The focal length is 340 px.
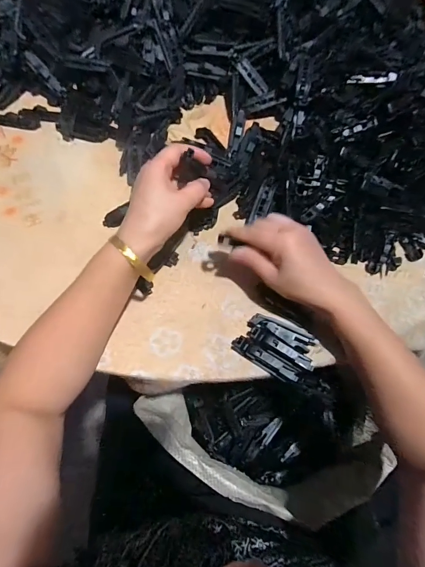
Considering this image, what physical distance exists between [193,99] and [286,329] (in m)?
0.369

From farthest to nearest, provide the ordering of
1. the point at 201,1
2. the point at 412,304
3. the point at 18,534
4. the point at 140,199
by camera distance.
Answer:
the point at 201,1 > the point at 412,304 > the point at 140,199 > the point at 18,534

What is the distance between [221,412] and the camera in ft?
1.989

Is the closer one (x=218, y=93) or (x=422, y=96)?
(x=422, y=96)

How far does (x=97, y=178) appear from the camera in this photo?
1.539 ft

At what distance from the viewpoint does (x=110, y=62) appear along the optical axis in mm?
501

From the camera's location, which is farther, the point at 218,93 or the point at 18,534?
the point at 218,93

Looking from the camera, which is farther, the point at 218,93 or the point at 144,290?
the point at 218,93

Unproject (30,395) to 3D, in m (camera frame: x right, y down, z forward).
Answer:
(-0.168, 0.104, 0.306)

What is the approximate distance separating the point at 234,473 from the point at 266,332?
24.8 centimetres

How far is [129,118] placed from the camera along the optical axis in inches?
19.38

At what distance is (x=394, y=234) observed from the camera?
0.415 meters

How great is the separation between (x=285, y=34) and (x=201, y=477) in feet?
2.026

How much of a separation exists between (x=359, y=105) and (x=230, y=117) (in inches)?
6.89

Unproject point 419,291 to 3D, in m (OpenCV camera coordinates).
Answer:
(0.243, 0.010, 0.407)

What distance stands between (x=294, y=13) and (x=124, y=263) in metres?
0.437

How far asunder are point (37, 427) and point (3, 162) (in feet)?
1.222

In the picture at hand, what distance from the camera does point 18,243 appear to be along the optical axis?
0.429 metres

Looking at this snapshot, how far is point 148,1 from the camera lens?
517 millimetres

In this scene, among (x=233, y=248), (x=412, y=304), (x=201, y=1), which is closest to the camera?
(x=233, y=248)

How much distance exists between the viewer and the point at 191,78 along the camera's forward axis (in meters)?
0.508

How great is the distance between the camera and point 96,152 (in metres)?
0.489

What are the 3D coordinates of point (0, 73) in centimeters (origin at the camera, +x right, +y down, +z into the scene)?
(-30.7, -30.2, 50.7)
